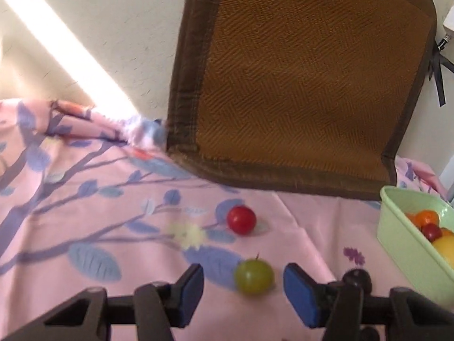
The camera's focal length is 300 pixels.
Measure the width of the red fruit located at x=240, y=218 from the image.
about 2.5 cm
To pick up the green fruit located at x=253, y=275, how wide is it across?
about 2.7 cm
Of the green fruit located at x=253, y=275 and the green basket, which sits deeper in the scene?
the green basket
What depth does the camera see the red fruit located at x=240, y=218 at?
about 24.4 cm
